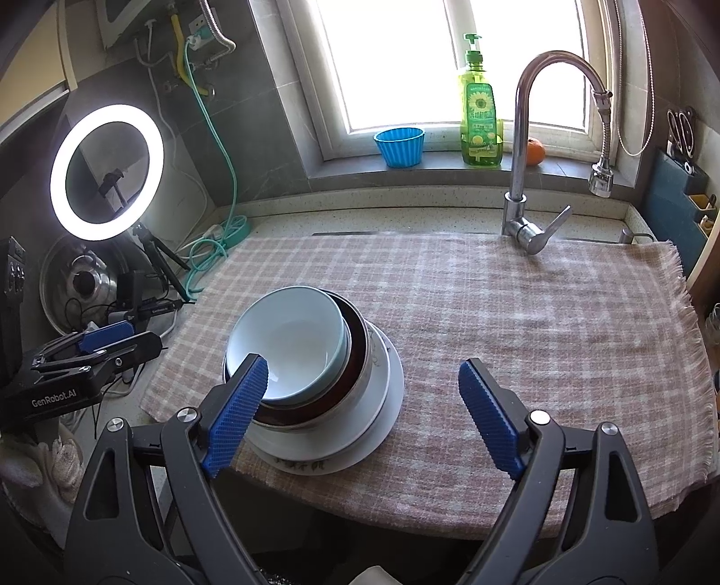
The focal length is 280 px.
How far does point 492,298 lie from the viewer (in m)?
0.34

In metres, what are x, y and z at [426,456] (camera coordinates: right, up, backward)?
(0.065, -0.172, -0.235)

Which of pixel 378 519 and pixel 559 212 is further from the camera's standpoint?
pixel 559 212

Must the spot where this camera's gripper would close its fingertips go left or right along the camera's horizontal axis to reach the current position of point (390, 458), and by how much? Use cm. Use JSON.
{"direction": "right", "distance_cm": 2.9}

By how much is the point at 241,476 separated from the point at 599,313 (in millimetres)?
516

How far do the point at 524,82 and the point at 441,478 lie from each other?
18.61 inches

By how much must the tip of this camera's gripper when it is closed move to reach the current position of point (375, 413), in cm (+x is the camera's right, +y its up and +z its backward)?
(1.1, -7.7, -9.8)

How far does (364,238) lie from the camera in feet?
1.64

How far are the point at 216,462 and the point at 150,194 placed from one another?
579 millimetres

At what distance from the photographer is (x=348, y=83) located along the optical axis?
0.55 meters

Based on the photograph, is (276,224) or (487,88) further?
(276,224)

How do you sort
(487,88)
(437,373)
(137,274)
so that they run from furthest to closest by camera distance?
(137,274) > (487,88) > (437,373)

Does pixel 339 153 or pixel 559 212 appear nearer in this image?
pixel 559 212

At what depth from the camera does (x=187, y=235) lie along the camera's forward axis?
672mm

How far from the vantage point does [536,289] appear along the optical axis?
338 mm

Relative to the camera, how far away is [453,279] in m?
0.39

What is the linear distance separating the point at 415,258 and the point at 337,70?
510mm

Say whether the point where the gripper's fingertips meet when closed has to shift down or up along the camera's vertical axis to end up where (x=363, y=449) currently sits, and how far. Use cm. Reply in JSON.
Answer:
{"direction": "down", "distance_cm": 11.8}

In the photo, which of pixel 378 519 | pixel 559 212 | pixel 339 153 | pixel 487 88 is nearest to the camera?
pixel 378 519

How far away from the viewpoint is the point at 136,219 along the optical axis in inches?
16.37

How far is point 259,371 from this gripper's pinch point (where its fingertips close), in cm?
4.9

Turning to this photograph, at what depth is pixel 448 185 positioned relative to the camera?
1.781 ft

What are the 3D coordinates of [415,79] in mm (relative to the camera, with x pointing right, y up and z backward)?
(125, 478, -511)

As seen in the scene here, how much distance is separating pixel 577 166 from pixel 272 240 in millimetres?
721

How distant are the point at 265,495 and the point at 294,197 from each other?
630 mm

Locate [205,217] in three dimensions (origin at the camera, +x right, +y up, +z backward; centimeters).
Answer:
(-47.0, 20.5, -73.0)

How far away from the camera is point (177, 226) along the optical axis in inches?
25.02
